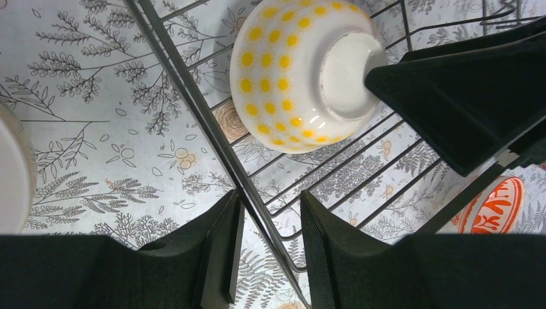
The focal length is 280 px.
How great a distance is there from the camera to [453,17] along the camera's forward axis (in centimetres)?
29.9

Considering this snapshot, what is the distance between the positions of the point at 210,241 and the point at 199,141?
0.149m

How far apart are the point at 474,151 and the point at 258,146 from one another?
154mm

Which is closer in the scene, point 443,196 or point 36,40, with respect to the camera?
point 36,40

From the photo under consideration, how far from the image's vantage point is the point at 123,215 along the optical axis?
0.207 meters

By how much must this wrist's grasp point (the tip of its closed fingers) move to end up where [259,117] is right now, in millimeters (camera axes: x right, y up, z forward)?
(-7, 44, 23)

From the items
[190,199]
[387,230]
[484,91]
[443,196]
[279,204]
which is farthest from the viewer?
[443,196]

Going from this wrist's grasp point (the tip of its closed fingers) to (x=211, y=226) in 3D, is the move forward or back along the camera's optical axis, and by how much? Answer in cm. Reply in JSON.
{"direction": "back", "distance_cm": 5.8}

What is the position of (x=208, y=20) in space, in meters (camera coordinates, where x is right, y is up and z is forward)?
(-0.047, 0.097, 0.194)

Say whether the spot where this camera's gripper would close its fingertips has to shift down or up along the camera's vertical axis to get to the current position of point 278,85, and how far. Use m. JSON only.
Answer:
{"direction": "up", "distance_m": 0.059}

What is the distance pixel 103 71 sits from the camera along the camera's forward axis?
0.578ft

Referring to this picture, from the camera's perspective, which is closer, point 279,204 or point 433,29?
point 279,204

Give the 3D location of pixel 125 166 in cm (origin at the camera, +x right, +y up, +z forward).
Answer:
(-10.7, -0.6, 19.8)

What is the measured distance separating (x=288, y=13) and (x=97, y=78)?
12.7 centimetres

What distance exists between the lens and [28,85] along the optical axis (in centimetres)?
16.2

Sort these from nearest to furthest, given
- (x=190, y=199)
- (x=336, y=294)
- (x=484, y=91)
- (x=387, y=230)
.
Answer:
(x=336, y=294)
(x=484, y=91)
(x=190, y=199)
(x=387, y=230)

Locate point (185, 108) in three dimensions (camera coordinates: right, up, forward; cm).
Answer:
(-6.6, 3.6, 20.4)

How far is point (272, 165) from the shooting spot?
25.2 cm

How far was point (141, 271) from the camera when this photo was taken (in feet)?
0.141

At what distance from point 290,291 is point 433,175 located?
9.43 inches

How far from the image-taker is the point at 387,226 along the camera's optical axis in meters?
0.354

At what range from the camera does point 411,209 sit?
367 mm

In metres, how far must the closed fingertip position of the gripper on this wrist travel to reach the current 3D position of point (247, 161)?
0.094

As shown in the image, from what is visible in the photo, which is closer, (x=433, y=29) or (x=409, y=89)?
(x=409, y=89)

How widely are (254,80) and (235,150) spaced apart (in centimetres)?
8.0

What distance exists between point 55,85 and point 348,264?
198mm

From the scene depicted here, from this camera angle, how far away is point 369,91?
6.89 inches
